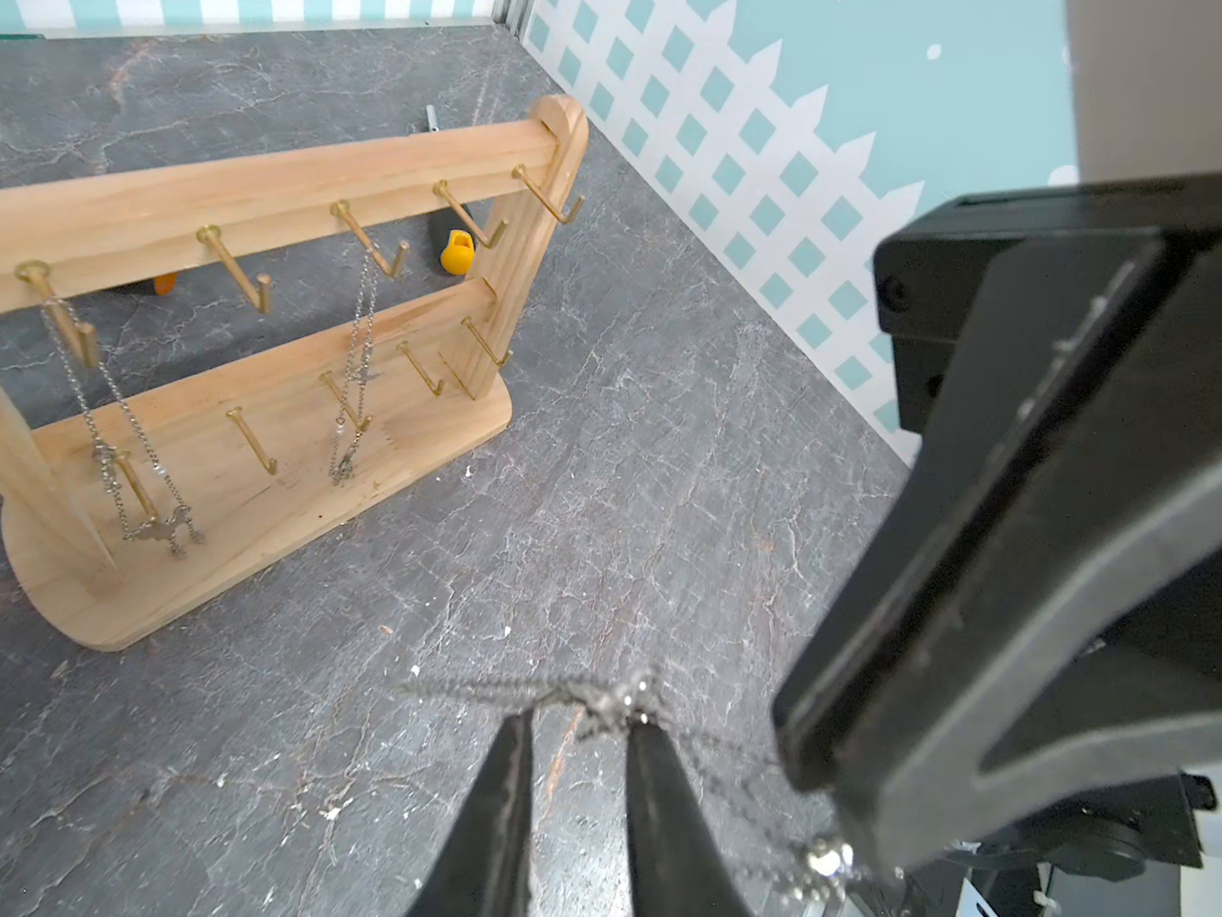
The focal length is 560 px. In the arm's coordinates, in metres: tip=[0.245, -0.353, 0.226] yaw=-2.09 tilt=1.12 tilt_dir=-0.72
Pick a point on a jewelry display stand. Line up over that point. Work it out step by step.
Jewelry display stand: at (255, 201)
Spot straight below the gripper: (403, 819)
Error right in the picture ≈ -0.091 m
Error up in the picture ≈ 0.133 m
Picture right, in the arm's axes = (cos(yaw), sin(yaw)) = (cos(-2.09), sin(-2.09)) = (-0.496, -0.868)
Picture up, in the arm's axes = (-sin(yaw), cos(yaw)) = (0.868, -0.496)
Move = error right × picture right + error up × picture up = -0.091 × (-0.496, -0.868) + 0.133 × (0.868, -0.496) = (0.161, 0.013) m
Goal = tip + move = (0.245, -0.353) + (0.161, 0.013) = (0.406, -0.340) m
Distance to move = √(0.161² + 0.013²) = 0.162 m
Lined up before moving (within 0.02 m)? 0.162 ≥ 0.02, so no
